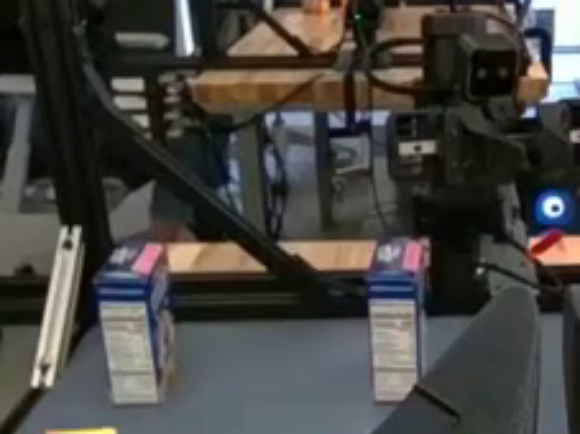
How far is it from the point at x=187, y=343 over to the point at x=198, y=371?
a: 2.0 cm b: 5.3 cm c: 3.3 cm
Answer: b
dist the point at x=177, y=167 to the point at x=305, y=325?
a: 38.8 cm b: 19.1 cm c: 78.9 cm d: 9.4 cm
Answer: b
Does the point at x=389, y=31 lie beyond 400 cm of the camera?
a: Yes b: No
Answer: b
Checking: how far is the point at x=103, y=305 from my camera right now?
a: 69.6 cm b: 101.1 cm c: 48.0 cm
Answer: a
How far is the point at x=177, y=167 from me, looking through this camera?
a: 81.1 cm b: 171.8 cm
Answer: a
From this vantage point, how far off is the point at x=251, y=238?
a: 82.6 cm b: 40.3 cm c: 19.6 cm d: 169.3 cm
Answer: a
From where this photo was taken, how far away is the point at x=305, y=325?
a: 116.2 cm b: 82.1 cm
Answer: b
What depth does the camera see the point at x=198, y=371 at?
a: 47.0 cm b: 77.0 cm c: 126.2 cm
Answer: b
